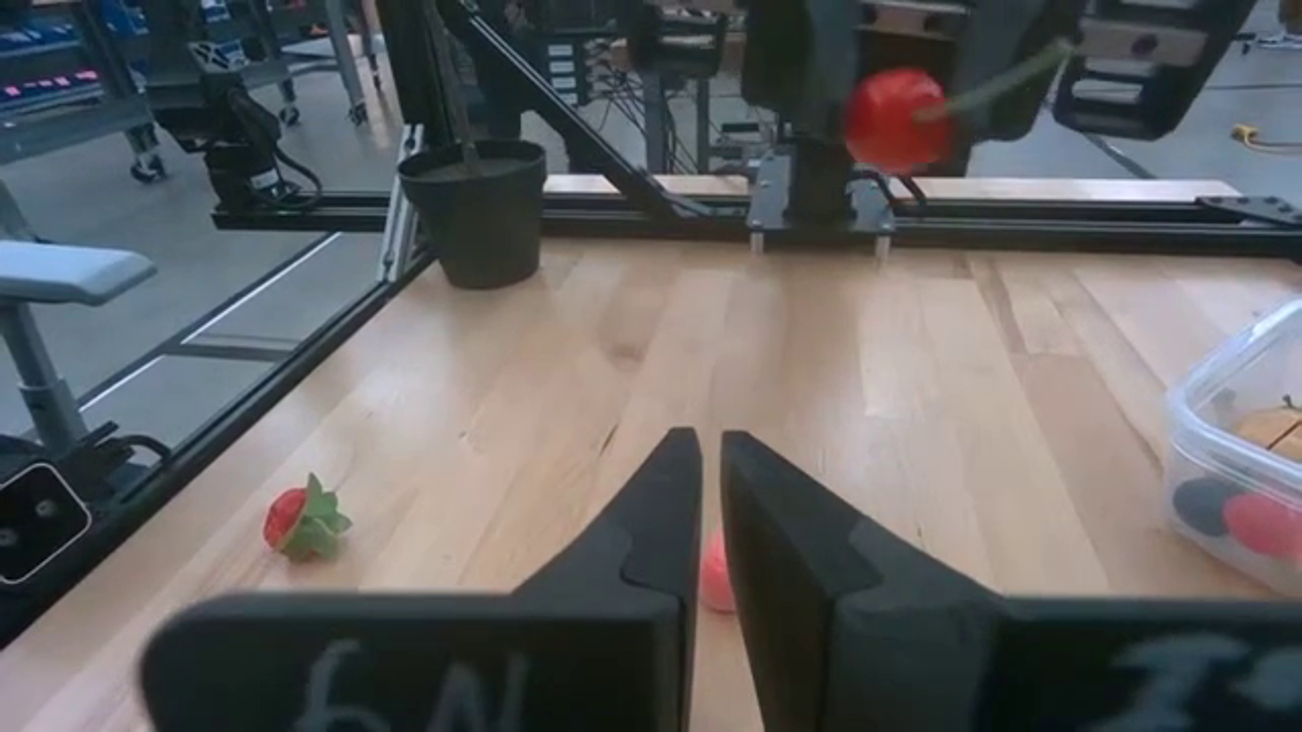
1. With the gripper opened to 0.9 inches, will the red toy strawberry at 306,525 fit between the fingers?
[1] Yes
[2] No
2
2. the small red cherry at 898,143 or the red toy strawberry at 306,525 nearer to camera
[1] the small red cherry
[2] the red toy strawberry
1
